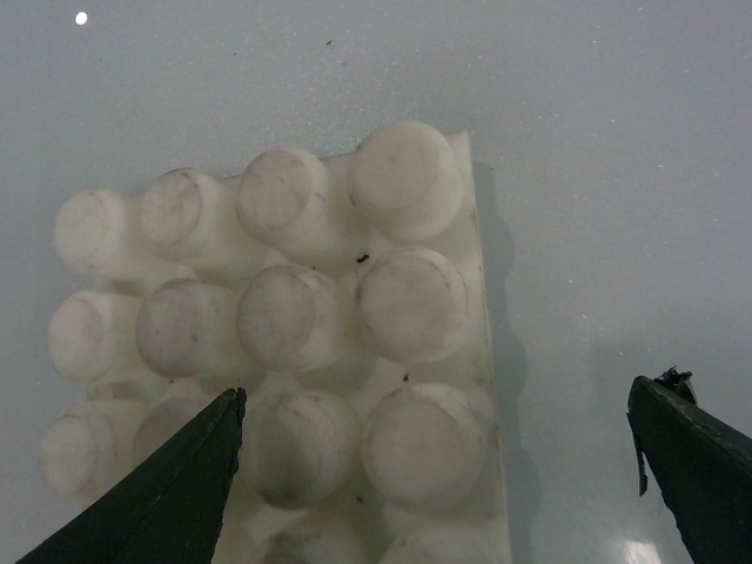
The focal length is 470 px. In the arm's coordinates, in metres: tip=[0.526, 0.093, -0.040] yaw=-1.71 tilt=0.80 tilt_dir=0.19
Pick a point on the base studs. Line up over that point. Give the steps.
Base studs: pixel (283, 319)
Going straight down, the gripper lands at: (414, 392)
Offset right in the image ~ -0.032 m
Offset up in the image ~ 0.017 m
Image right, in the arm's axes = (cos(yaw), sin(yaw)) = (cos(-1.71), sin(-1.71)) = (-0.139, -0.990)
Image up, in the arm's axes = (-sin(yaw), cos(yaw)) = (0.990, -0.139)
Move = offset right * image right + offset up * image up = -0.032 * (-0.139, -0.990) + 0.017 * (0.990, -0.139) = (0.021, 0.029) m
New position = tip + move = (0.526, 0.093) + (0.021, 0.029) = (0.547, 0.122) m
Distance to move = sqrt(0.021**2 + 0.029**2) = 0.036 m
Lined up before the move (within 0.02 m)? 0.036 >= 0.02, so no
